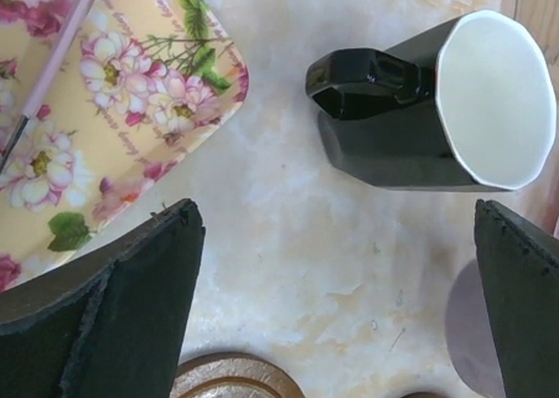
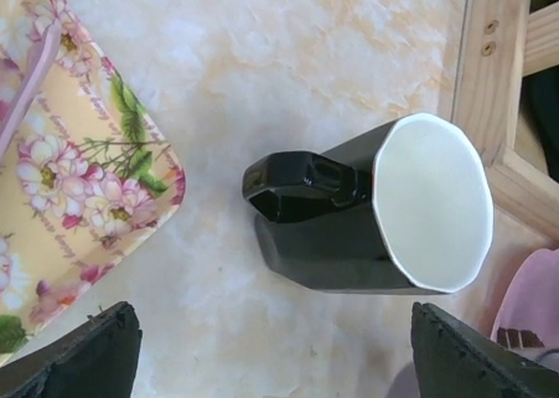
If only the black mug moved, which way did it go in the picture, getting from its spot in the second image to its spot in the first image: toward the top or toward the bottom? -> toward the top
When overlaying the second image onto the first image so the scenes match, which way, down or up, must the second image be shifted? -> up
